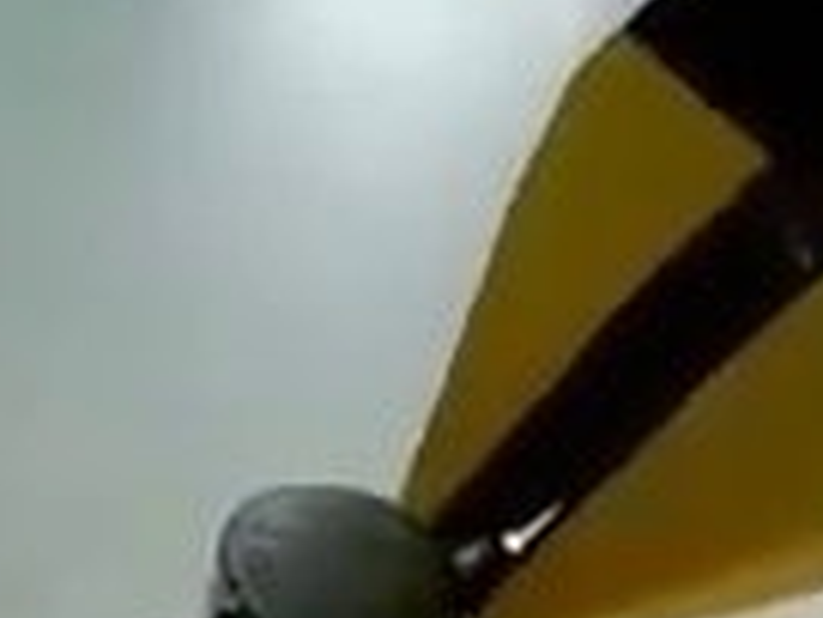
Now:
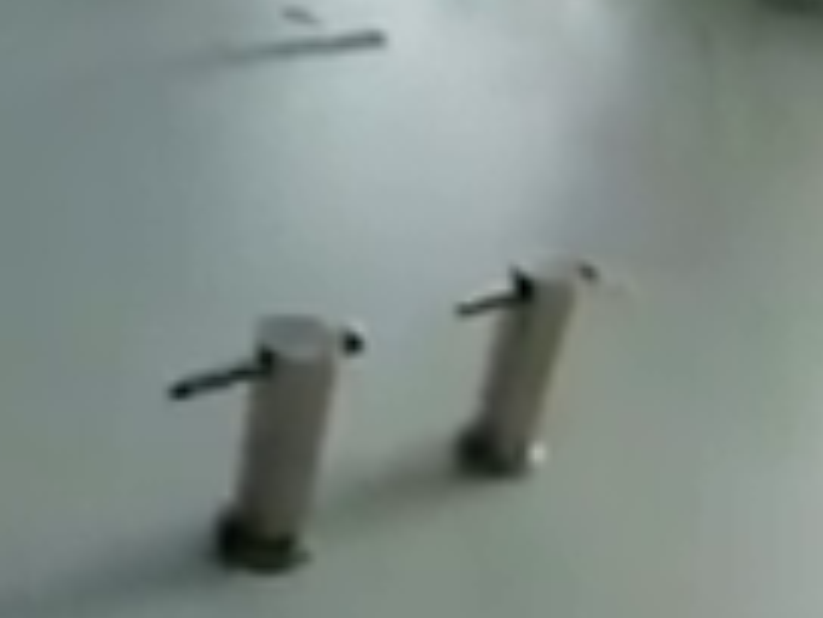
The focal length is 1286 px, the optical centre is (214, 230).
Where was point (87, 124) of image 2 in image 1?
out of view
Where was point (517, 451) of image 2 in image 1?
hidden
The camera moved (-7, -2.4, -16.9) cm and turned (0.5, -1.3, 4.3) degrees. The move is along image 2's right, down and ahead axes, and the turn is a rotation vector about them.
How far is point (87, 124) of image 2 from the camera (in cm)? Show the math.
In image 1: out of view, so can't triangulate
Depth by eye ≈ 53.2 cm
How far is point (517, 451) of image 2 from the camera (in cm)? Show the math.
In image 1: hidden, so can't triangulate
Depth by eye ≈ 36.1 cm
